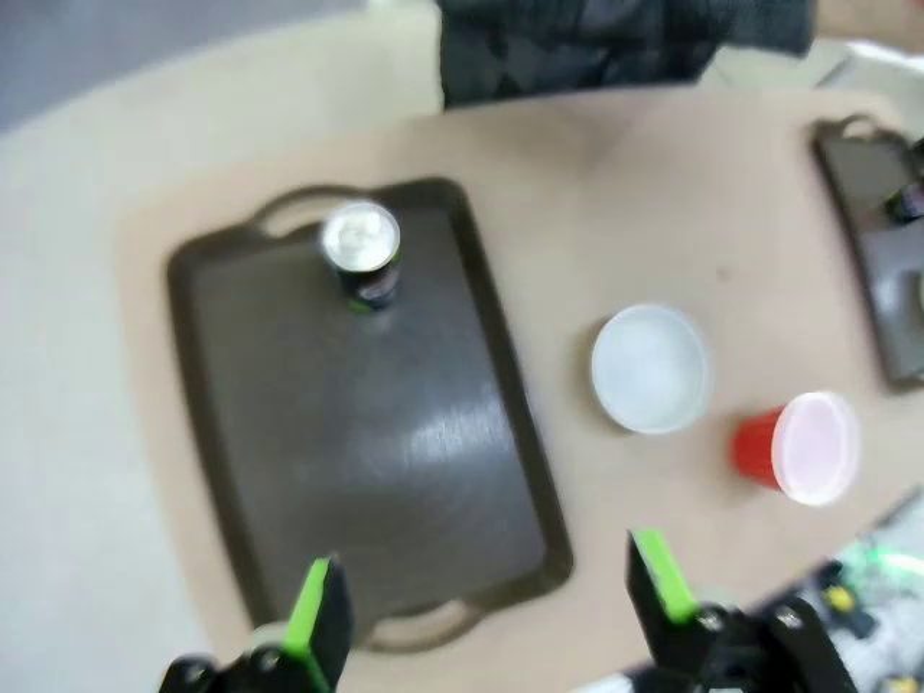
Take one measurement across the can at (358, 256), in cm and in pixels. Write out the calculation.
Actual size: about 4.8 cm
Edge pixels: (325, 256), (397, 256)
Size in pixels = 397 - 325 = 72 px
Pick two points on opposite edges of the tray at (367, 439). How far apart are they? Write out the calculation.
Actual size: about 29.3 cm
Edge pixels: (202, 466), (519, 372)
Size in pixels = sqrt((519 - 202)^2 + (466 - 372)^2) = 331 px
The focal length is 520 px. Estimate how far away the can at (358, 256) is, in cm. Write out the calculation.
Depth = focal length * actual size / size in pixels = 520 * 4.8 / 72 = 34.7 cm
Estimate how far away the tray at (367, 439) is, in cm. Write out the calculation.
Depth = focal length * actual size / size in pixels = 520 * 29.3 / 331 = 46.0 cm
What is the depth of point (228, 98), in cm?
123.5
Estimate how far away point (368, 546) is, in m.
0.43
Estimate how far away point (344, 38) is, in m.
1.32
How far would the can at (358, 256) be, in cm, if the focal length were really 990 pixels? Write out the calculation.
Depth = focal length * actual size / size in pixels = 990 * 4.8 / 72 = 66.0 cm
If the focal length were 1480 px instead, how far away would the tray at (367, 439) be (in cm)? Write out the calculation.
Depth = focal length * actual size / size in pixels = 1480 * 29.3 / 331 = 131.0 cm
